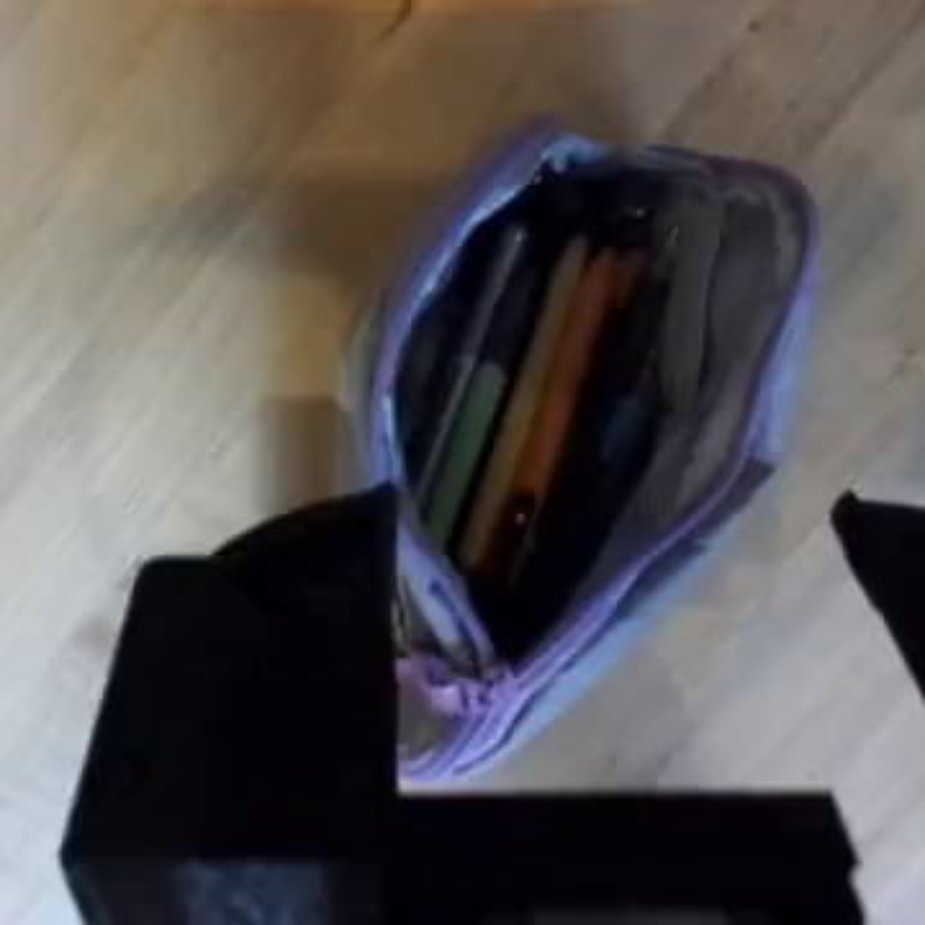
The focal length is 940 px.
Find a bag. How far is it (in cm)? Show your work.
Position in the image: (494, 669)
Edge pixels: (488, 764), (617, 151)
Size in pixels = sqrt((617 - 488)^2 + (764 - 151)^2) = 626 px
True size: about 18.8 cm
Distance = focal length * true size / size in pixels = 940 * 18.8 / 626 = 28.2 cm
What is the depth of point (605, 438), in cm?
29.6
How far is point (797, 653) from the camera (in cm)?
35.2
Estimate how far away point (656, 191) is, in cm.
29.0
